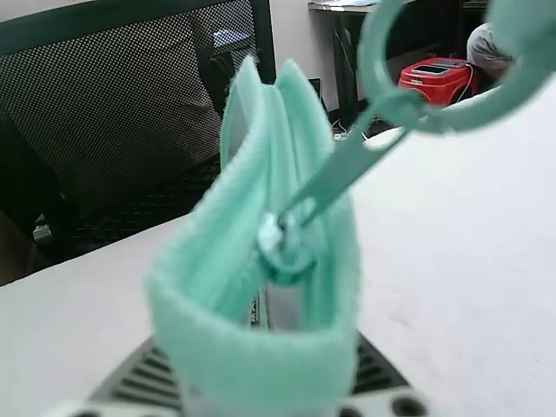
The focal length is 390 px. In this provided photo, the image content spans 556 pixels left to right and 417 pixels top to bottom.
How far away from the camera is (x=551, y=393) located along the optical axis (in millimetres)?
205

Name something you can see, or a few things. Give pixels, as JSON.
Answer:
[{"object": "pouch", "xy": [261, 287]}]
